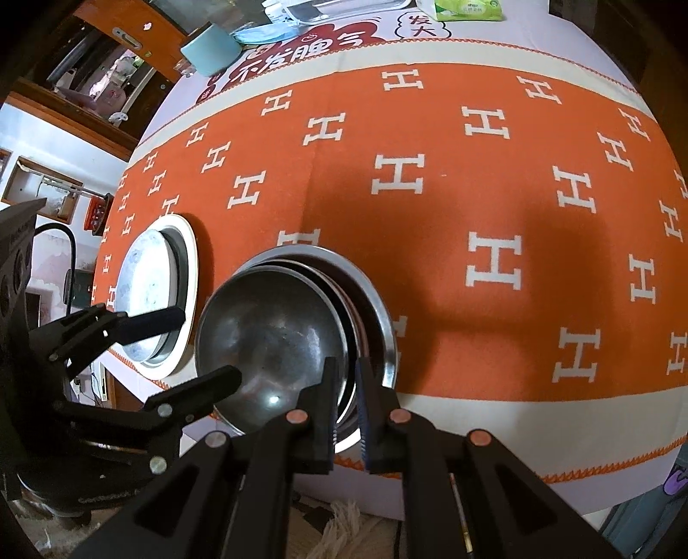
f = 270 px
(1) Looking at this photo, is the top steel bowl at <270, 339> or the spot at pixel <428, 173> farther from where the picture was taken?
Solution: the spot at pixel <428, 173>
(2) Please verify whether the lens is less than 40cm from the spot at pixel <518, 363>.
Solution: yes
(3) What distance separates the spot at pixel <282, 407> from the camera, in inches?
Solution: 6.3in
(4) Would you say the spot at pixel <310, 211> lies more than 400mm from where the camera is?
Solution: no
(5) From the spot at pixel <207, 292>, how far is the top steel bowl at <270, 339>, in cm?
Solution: 14.4cm
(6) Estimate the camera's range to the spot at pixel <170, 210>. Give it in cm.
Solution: 32.5cm
